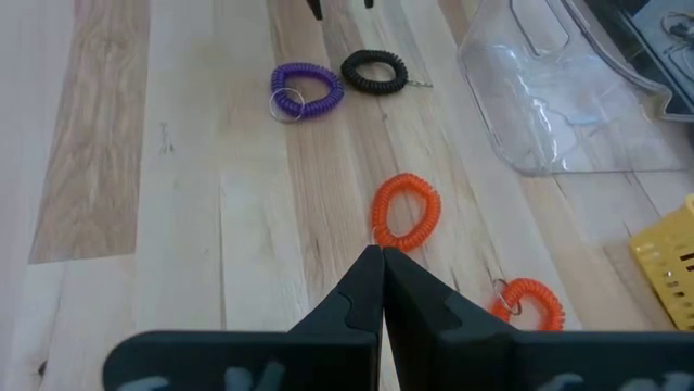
[request] Is the 1 inch finger gap too small to fit the purple keychain?
[reply] yep
[request] To put the small yellow basket at pixel (662, 246) at the black coil, which way in the frame must it move? Answer with up or down.
[reply] up
[request] To place the purple keychain at the small yellow basket at pixel (662, 246), would a person move it down or up in the picture?
[reply] down
